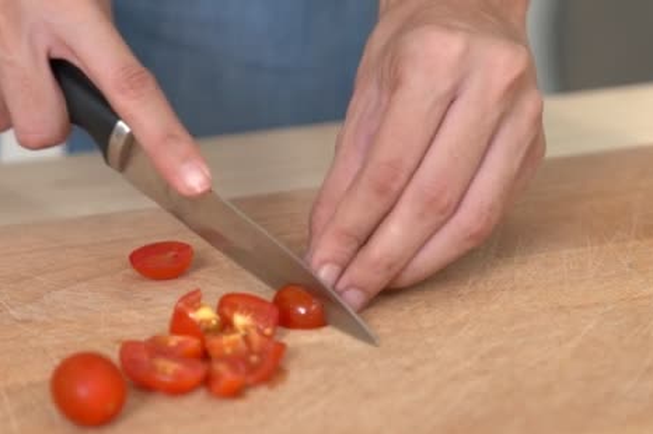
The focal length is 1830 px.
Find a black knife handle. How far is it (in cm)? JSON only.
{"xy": [86, 102], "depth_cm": 66.2}
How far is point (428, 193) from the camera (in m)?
0.655
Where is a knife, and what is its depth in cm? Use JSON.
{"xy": [202, 206], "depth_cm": 67.0}
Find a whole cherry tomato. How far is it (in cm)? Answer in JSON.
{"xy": [88, 388], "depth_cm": 58.4}
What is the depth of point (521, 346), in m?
0.633
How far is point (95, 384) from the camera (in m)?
0.586
